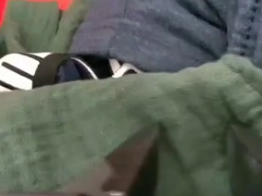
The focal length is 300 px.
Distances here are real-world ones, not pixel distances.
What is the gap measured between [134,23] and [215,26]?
3.9 centimetres

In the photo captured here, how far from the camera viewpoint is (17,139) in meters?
0.106

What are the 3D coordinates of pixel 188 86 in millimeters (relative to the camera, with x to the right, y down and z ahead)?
(19, -4, 99)

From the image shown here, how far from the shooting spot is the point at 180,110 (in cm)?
10.0

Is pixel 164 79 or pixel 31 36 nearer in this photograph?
pixel 164 79

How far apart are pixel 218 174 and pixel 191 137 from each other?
16 millimetres

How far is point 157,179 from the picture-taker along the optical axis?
0.319ft

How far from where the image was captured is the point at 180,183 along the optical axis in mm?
102

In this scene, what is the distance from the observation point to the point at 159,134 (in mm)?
99

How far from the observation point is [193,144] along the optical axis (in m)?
0.102

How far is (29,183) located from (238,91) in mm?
76

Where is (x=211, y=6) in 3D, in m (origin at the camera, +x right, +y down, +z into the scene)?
(0.038, -0.043, 0.138)

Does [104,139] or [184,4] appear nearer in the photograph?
[104,139]

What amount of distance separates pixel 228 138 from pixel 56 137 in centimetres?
6.0

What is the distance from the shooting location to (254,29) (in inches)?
4.50

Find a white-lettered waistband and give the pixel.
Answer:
(36, 69)

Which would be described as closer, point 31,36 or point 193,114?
point 193,114

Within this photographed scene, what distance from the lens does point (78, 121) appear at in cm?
10.6
